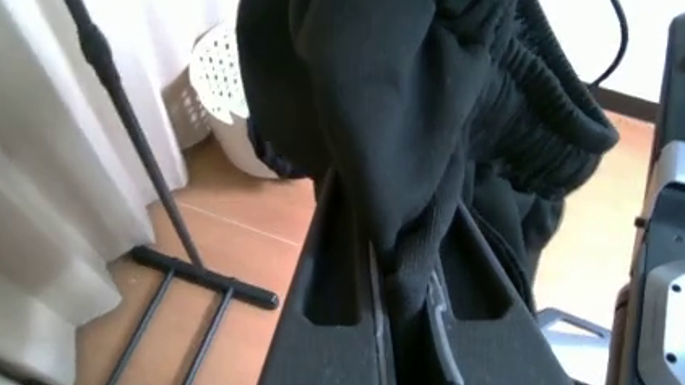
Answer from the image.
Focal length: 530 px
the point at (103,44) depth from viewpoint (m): 0.67
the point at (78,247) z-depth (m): 1.12
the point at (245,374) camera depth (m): 1.24
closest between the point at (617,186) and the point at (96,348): point at (96,348)
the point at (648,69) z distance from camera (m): 1.54
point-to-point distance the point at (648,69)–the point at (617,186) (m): 0.36
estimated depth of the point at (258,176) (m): 1.51
